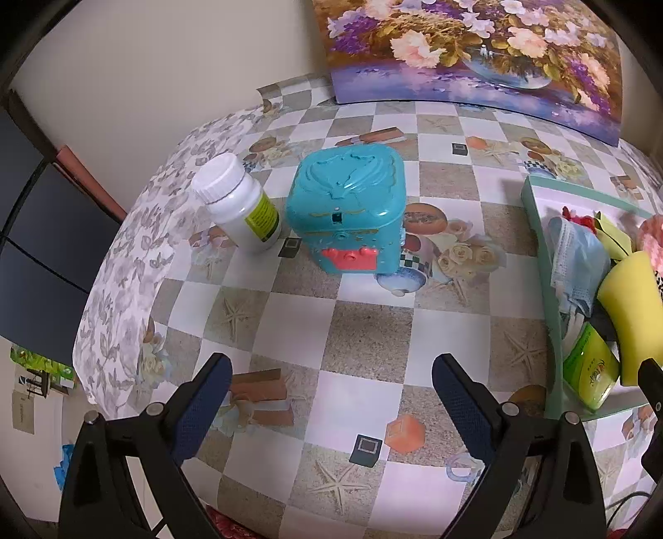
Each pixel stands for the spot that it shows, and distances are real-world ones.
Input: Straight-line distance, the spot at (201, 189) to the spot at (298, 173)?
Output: About 8.4 centimetres.
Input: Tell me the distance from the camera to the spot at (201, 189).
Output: About 18.3 centimetres.
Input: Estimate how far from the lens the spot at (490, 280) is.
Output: About 18.8 centimetres.
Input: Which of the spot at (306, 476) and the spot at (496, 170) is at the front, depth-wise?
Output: The spot at (306, 476).
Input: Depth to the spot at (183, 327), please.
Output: About 25.4 centimetres.
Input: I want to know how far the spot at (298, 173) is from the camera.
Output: About 17.6 centimetres.
